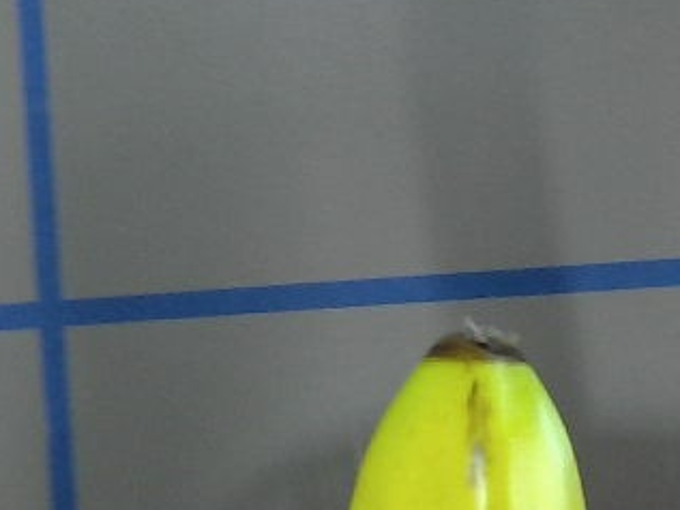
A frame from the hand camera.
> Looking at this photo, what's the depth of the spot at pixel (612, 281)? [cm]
Approx. 36.5 centimetres
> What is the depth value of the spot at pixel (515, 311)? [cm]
Approx. 37.2 centimetres
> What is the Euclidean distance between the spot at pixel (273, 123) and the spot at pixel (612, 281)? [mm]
Approx. 144 millimetres
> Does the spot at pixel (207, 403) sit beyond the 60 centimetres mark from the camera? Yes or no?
No
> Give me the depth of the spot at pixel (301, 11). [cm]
Approx. 38.8 centimetres
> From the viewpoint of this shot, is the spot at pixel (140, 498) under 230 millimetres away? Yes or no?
No
